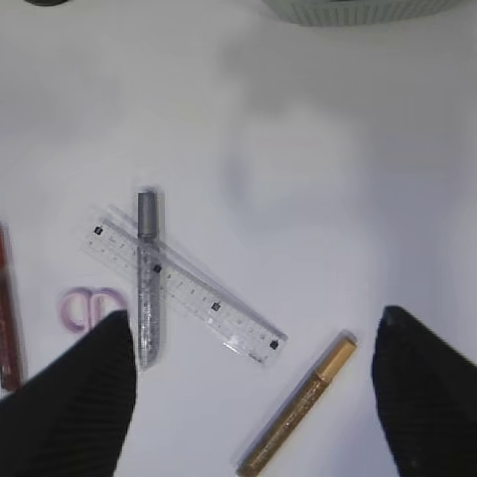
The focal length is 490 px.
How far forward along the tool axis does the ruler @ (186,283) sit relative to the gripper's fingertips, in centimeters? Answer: 20.4 centimeters.
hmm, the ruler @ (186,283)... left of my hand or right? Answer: Left.
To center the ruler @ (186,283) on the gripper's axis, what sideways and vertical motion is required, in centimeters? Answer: Left by 4.4 centimeters, down by 11.5 centimeters.
